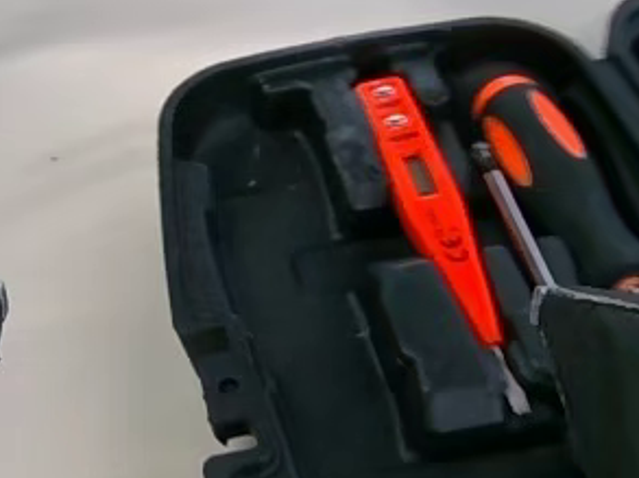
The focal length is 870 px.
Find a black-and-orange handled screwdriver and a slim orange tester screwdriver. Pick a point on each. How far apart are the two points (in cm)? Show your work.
Black-and-orange handled screwdriver: pixel (559, 186), depth ≈ 24.0 cm
Slim orange tester screwdriver: pixel (426, 204), depth ≈ 24.0 cm
Difference in the image plane ≈ 3.8 cm
Depth difference = 24.0 - 24.0 = 0.0 cm
Distance = √(difference in the image plane² + depth difference²) = √(3.8² + 0.0²) = 3.8 cm
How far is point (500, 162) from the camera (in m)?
0.255
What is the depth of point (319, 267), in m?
0.243
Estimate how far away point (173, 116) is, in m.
0.257
